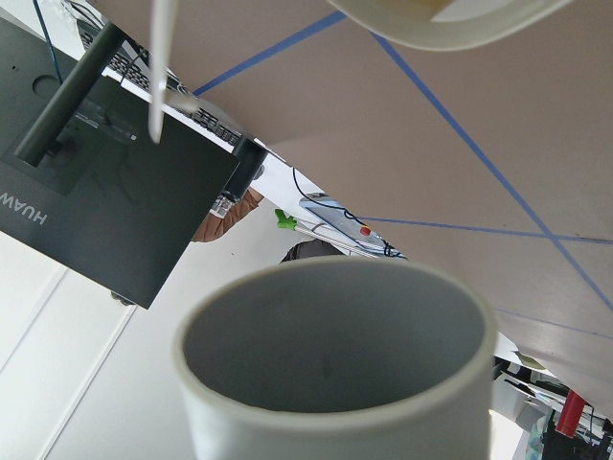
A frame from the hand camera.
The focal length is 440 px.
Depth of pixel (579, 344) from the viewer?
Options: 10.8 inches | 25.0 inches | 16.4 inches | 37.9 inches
37.9 inches

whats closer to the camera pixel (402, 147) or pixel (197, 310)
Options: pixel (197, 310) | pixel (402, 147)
pixel (197, 310)

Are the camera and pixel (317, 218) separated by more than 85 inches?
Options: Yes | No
No

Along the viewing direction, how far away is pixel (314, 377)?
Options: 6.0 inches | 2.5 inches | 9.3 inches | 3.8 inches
6.0 inches

